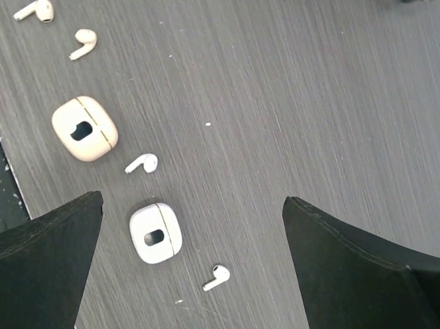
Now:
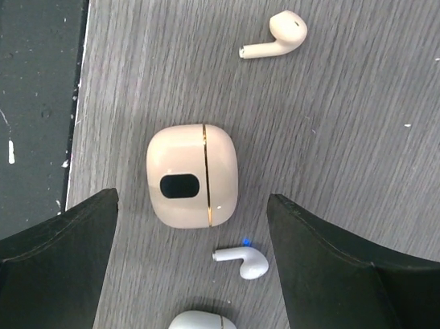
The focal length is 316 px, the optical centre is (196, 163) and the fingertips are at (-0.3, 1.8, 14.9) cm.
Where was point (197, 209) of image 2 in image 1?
[98, 140]
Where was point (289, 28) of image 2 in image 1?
[87, 36]
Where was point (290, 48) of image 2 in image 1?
[93, 44]
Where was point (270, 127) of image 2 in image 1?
[109, 88]
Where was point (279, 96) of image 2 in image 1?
[103, 70]
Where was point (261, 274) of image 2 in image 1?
[157, 164]
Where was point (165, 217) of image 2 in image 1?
[83, 154]
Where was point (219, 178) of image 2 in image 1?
[100, 118]
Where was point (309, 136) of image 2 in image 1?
[131, 82]
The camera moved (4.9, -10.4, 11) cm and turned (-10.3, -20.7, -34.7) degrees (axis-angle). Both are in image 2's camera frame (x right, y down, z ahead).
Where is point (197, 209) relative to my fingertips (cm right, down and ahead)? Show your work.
Same point in image 1: (98, 140)
Lens distortion: small
With the camera's turn undone = (98, 140) rotated by (10.3, 20.7, 34.7) degrees = (255, 67)
Parallax in y = 67 − 209 = -142 px
Pixels from centre = 67 − 163 = -96 px
Depth = (focal length × move down − pixels from centre × move ahead) / parallax = (316 × (-10.4) − (-96) × 11) / (-142) = (-3286.4 − (-1056)) / (-142) = -2230.4 / (-142) = 15.7 cm
Right of the camera = (x − centre x) × depth / focal length = (197 − 196) × 15.7 / 316 = 0.0 cm
Down from the camera = (y − centre y) × depth / focal length = (209 − 163) × 15.7 / 316 = 2.3 cm
Offset = (right, down, depth) − fingertips = (0.0, 2.3, 15.7) − (-0.3, 1.8, 14.9) = (0.3, 0.5, 0.8) cm
Is that point where the fingertips would close? yes
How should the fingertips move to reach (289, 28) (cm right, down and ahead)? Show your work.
Same point in image 1: (87, 36)
Lens distortion: small
With the camera's turn undone = (87, 36) rotated by (10.3, 20.7, 34.7) degrees = (310, -41)
Parallax in y = -41 − 28 = -69 px
Pixels from centre = -41 − 163 = -204 px
Depth = (focal length × move down − pixels from centre × move ahead) / parallax = (316 × (-10.4) − (-204) × 11) / (-69) = (-3286.4 − (-2244)) / (-69) = -1042.4 / (-69) = 15.1 cm
Right of the camera = (x − centre x) × depth / focal length = (289 − 196) × 15.1 / 316 = 4.4 cm
Down from the camera = (y − centre y) × depth / focal length = (28 − 163) × 15.1 / 316 = -6.5 cm
Offset = (right, down, depth) − fingertips = (4.4, -6.5, 15.1) − (-0.3, 1.8, 14.9) = (4.7, -8.3, 0.2) cm
Is that point where the fingertips would close? no
